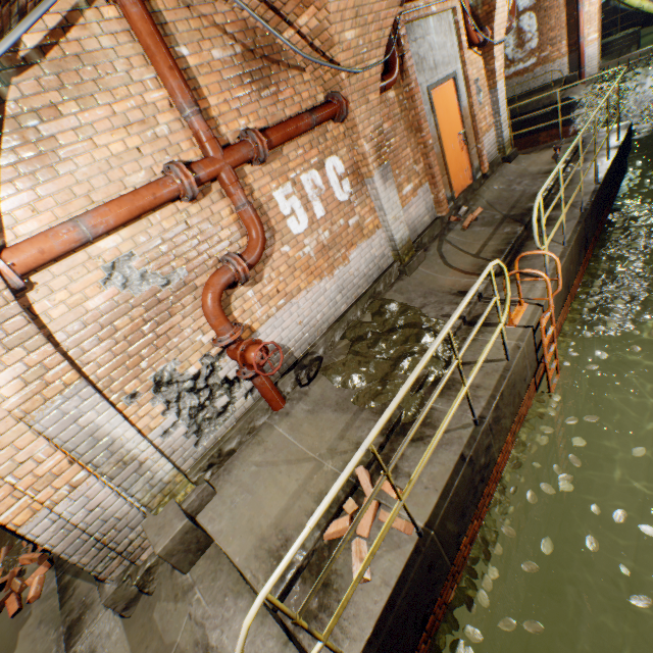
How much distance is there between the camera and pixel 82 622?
11.7 ft

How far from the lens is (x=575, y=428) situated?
23.3 ft

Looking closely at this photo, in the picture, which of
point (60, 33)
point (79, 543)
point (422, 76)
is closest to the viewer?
point (60, 33)

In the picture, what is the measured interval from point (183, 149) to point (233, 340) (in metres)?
2.02

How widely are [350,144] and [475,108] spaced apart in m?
4.21

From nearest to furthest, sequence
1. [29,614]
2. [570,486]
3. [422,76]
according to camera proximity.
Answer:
[570,486] < [29,614] < [422,76]

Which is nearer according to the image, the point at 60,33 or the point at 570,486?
the point at 60,33

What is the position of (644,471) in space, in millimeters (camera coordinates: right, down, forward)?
(6293, 2879, 6465)

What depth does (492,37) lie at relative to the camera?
23.3 feet

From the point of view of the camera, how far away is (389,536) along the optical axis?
2912 millimetres

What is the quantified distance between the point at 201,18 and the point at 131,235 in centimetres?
236

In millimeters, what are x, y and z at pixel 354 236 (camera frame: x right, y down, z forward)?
(442, -1423, 5145)

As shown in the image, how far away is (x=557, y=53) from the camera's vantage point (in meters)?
13.3

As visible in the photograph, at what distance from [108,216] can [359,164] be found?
3.64 meters

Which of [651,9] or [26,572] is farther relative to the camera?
[651,9]

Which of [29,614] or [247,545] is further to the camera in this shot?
[29,614]

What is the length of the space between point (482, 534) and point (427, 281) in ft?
12.2

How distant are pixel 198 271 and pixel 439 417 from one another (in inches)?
123

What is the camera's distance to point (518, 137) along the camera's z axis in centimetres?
1396

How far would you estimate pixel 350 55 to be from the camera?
4.06 m

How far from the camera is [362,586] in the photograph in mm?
2691

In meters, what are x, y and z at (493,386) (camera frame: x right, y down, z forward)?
(1.90, 0.68, 3.72)

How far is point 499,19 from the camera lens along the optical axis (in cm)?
704
